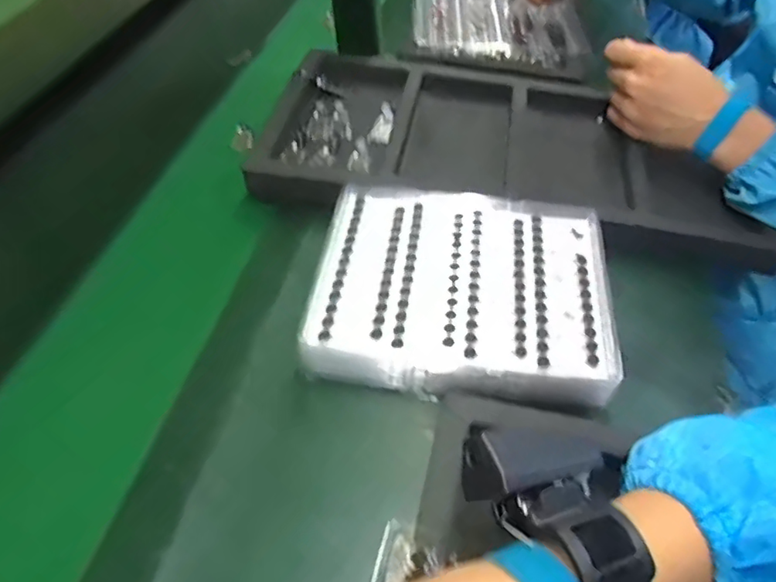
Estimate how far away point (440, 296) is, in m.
0.420
